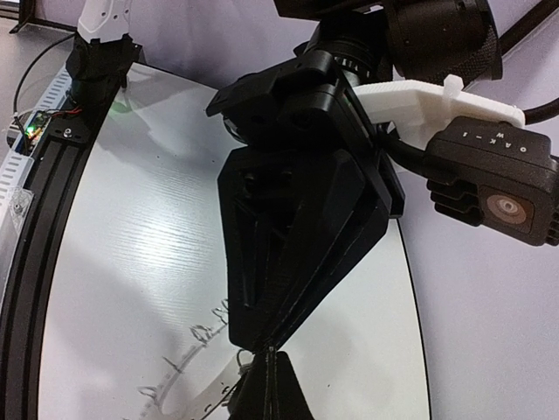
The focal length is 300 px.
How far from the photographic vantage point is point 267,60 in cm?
57.9

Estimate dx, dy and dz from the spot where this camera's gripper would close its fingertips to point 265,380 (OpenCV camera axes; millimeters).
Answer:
(-2, -5, -20)

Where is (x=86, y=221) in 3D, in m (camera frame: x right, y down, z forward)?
(-0.247, 0.015, 0.346)

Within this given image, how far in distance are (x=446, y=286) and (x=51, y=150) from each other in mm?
817

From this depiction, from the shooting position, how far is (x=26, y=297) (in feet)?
0.855

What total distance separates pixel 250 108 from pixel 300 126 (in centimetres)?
2.3

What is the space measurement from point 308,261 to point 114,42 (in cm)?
38.5

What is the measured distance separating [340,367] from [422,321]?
1.027ft

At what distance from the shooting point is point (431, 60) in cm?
12.7

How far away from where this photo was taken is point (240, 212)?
0.131 m

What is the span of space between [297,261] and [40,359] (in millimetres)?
339

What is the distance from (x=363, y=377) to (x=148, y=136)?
0.553 meters

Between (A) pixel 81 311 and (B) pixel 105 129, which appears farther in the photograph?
(B) pixel 105 129

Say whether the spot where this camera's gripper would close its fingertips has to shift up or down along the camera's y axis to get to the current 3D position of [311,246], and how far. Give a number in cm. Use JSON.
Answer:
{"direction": "up", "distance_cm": 4.0}

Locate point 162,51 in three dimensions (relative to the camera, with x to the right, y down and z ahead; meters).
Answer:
(-0.236, -0.343, 0.553)

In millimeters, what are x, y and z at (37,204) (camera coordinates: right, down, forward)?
(-311, -9, 315)

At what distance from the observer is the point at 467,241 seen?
583mm

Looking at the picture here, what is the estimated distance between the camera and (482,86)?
1.992 feet

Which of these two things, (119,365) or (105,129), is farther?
(105,129)

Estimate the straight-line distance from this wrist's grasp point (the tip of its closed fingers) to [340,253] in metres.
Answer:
0.048

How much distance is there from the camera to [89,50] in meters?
0.296

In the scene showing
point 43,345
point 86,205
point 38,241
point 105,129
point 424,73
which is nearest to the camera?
point 424,73

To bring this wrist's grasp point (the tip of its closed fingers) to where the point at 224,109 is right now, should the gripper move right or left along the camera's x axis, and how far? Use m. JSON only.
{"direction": "left", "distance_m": 0.020}

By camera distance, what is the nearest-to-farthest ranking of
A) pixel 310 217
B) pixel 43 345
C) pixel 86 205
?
pixel 310 217 → pixel 43 345 → pixel 86 205

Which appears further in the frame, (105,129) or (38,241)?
(105,129)

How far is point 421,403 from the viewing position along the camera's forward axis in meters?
0.488

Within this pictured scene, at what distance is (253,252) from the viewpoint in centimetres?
12.6
